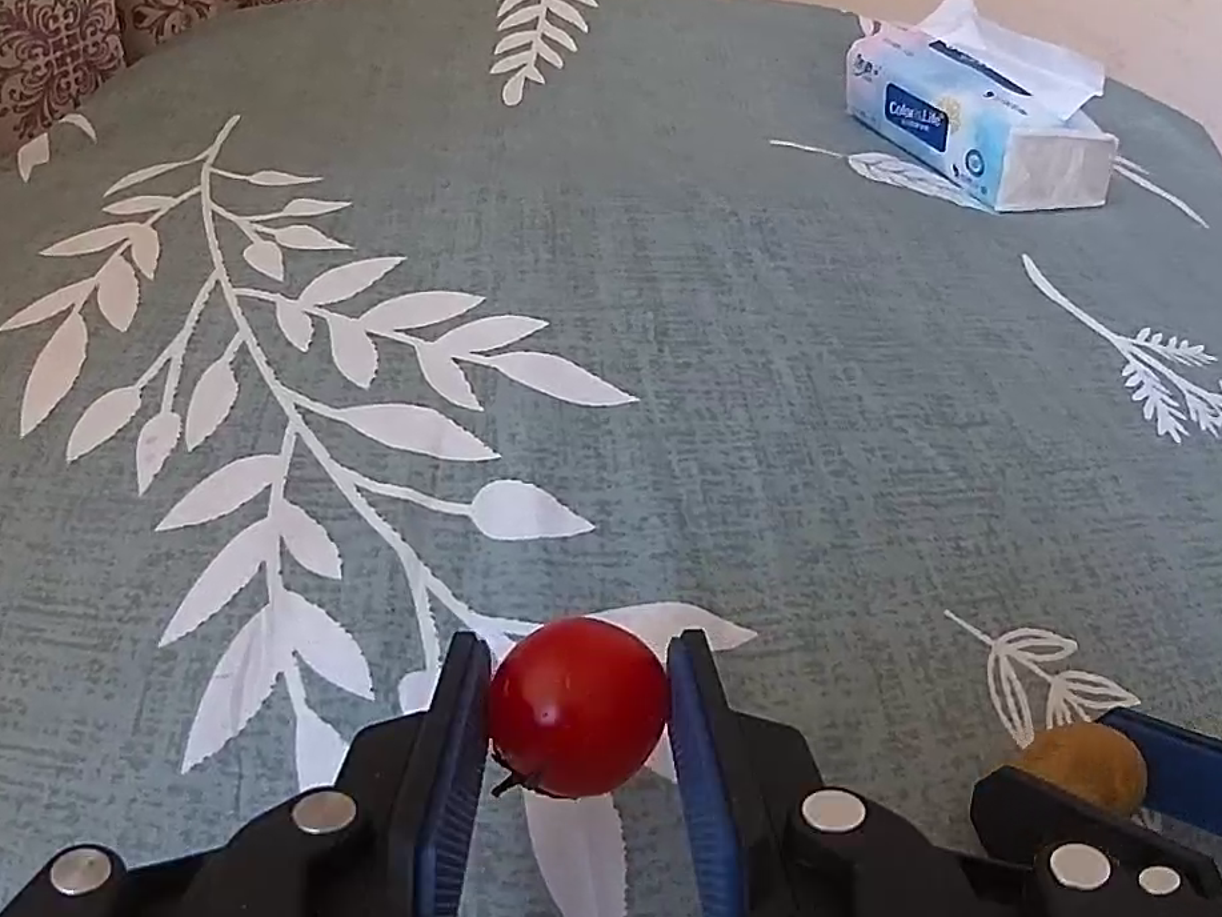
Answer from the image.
Input: How wide is the red fruit at 575,695 where the fingers would close on it? Give it in cm. Return JSON.
Output: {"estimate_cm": 2.7}
Input: Which one is closer to the lens, the tissue box at 922,92 or the red fruit at 575,695, in this image? Return JSON.
Output: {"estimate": "red fruit"}
Input: how far the tissue box at 922,92 from the red fruit at 575,695
Give it in cm. Return JSON.
Output: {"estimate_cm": 35.7}
